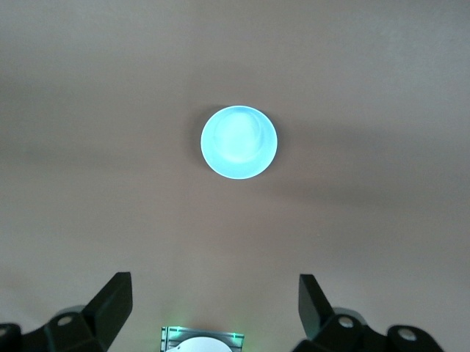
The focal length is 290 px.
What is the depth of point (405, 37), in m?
0.42
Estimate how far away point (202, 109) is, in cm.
46.7
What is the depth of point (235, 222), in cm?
55.0
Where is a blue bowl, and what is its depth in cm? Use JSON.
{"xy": [240, 141], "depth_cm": 48.5}
